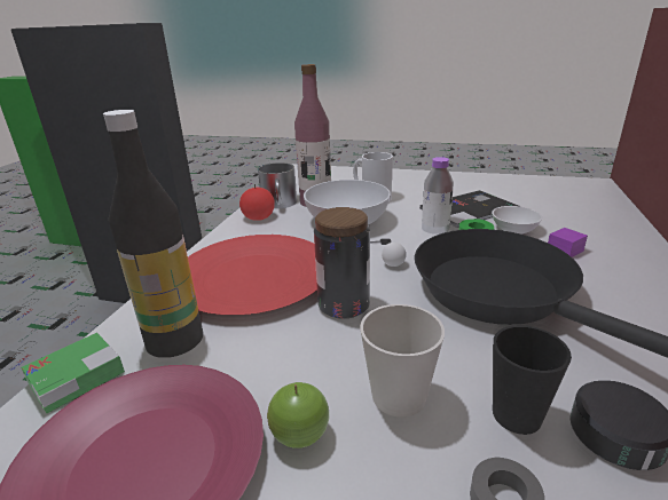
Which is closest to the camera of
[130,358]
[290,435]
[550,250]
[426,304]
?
[290,435]

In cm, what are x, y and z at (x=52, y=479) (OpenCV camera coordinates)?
(-26.1, 21.3, 41.2)

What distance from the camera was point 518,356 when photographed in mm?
468

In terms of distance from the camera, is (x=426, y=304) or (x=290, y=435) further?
(x=426, y=304)

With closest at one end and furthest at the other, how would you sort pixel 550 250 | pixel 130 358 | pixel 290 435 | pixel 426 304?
pixel 290 435, pixel 130 358, pixel 426 304, pixel 550 250

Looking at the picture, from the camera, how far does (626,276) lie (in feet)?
2.315

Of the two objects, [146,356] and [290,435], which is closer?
[290,435]

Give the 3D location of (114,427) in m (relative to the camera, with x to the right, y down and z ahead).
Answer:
(-0.232, 0.187, 0.469)

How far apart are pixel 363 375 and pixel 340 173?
2.595 feet

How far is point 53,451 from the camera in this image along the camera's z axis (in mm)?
434

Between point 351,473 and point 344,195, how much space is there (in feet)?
2.152

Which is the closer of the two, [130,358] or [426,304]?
[130,358]

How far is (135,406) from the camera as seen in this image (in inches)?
19.25

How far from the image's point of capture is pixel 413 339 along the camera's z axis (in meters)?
0.499

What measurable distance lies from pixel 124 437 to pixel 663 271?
0.807 meters

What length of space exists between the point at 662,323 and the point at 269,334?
532 millimetres

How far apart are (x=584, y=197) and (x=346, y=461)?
87.2cm

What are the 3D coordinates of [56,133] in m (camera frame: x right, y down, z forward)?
(-1.187, -0.502, 1.886)

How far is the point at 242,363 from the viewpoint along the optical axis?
1.824ft

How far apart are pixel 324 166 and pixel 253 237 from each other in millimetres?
248

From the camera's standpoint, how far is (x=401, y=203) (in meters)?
1.017

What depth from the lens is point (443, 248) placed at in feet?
2.492

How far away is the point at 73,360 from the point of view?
0.531m
